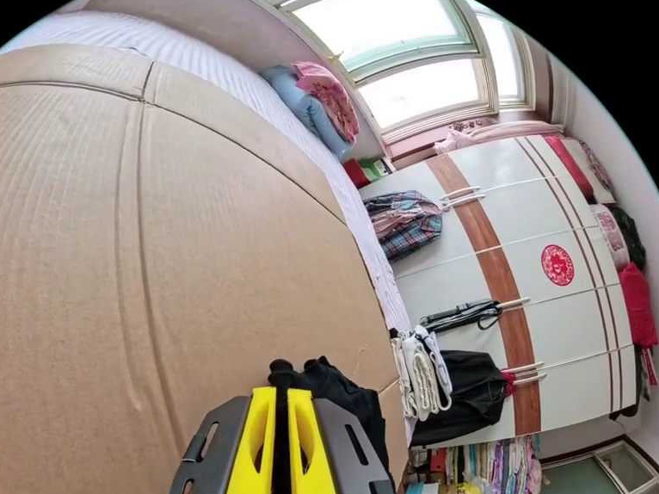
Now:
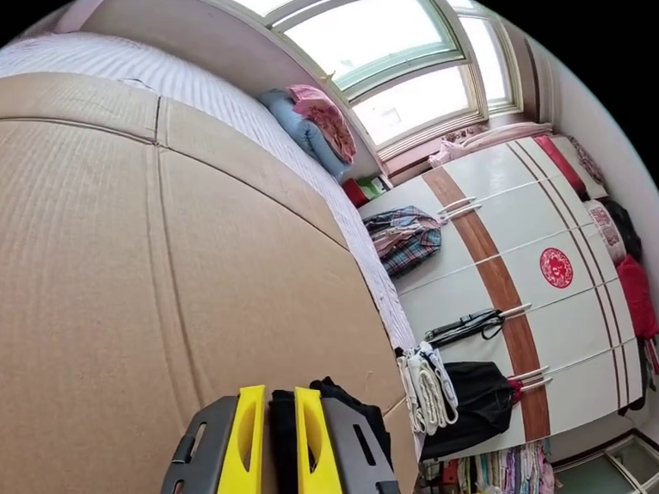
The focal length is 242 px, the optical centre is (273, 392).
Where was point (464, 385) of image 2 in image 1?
[457, 373]
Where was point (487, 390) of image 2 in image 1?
[480, 381]
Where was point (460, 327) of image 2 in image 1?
[456, 315]
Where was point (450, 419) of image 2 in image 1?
[443, 405]
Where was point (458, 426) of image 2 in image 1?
[450, 414]
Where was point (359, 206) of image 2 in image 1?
[359, 187]
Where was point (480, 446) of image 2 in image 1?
[469, 436]
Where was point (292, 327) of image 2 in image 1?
[279, 290]
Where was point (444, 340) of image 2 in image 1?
[439, 327]
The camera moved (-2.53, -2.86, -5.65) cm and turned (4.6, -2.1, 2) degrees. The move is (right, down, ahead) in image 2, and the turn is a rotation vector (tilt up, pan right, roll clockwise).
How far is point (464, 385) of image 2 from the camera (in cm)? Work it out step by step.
Same point in image 1: (457, 373)
Lens distortion: too large to triangulate
Estimated depth ≈ 309.1 cm
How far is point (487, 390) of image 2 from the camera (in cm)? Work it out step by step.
Same point in image 1: (480, 381)
Lens distortion: too large to triangulate
Estimated depth ≈ 287.2 cm
